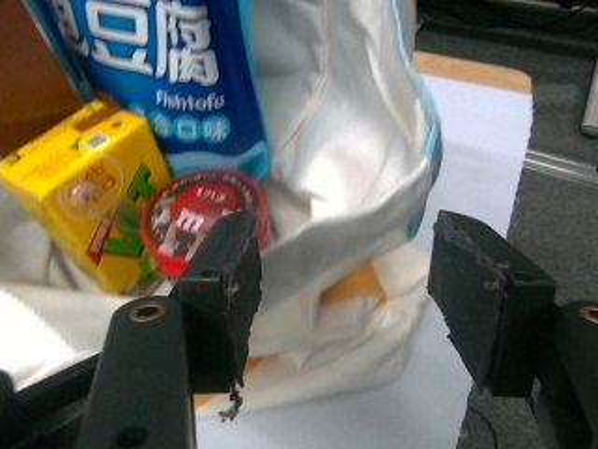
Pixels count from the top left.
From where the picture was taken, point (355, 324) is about 21 cm away.
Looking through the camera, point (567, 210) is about 108 cm away.
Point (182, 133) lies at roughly 22 cm from the camera.
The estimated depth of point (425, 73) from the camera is 44 cm.
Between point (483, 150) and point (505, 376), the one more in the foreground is point (505, 376).
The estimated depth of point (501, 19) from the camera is 174 cm.
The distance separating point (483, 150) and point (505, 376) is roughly 30 cm.
